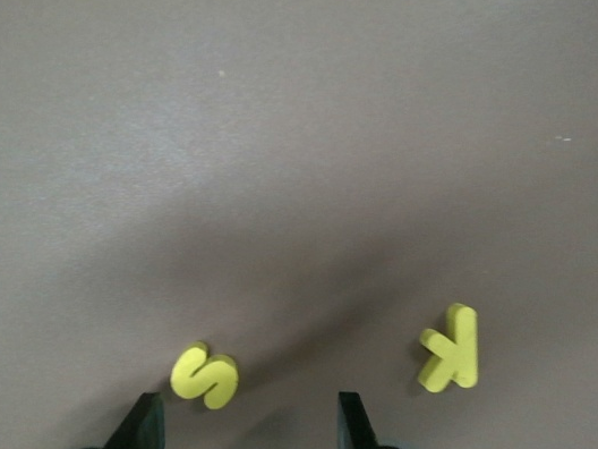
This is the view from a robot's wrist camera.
How far is the spot at [104, 231] from where the picture was taken? (Unit: cm) No need to be exact.
Answer:
16 centimetres
Looking at this photo, what's the depth of the spot at [162, 103]? (Unit: cm) No need to be exact.
Answer:
16 centimetres
the depth at the spot at [401, 181]? (Unit: cm) No need to be exact.
Answer:
18 centimetres
